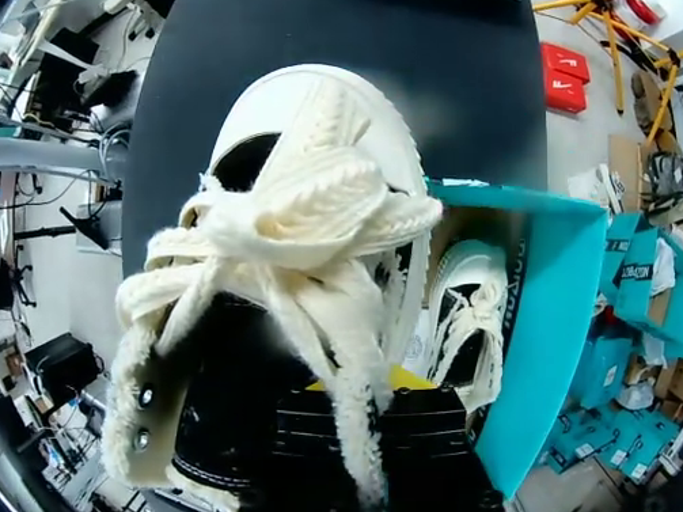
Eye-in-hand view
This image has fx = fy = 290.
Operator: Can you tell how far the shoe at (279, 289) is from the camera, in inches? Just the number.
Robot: 2.7
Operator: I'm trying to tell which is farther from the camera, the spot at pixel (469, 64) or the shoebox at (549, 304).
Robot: spot at pixel (469, 64)
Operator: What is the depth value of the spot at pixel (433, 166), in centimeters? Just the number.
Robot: 33.8
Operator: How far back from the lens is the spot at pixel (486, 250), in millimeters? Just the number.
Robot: 296
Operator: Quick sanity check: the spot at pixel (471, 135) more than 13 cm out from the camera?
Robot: Yes.
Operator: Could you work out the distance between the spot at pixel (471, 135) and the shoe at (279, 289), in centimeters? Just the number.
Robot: 35.7
